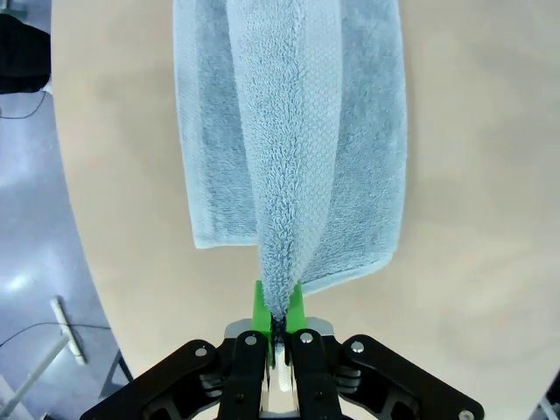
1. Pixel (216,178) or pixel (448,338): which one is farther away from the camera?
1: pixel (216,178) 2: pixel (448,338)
2
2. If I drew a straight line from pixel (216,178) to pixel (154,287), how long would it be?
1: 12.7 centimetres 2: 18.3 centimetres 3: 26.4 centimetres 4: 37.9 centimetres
1
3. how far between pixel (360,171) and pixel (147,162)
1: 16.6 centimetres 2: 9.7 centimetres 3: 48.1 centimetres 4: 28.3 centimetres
1
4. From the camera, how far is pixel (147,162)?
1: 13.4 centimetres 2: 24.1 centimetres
2
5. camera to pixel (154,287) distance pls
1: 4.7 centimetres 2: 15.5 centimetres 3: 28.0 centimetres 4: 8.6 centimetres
3
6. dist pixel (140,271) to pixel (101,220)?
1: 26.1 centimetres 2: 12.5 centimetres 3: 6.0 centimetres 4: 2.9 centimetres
3
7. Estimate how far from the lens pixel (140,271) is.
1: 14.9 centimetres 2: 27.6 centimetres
2
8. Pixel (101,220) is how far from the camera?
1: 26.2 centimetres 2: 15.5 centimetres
1
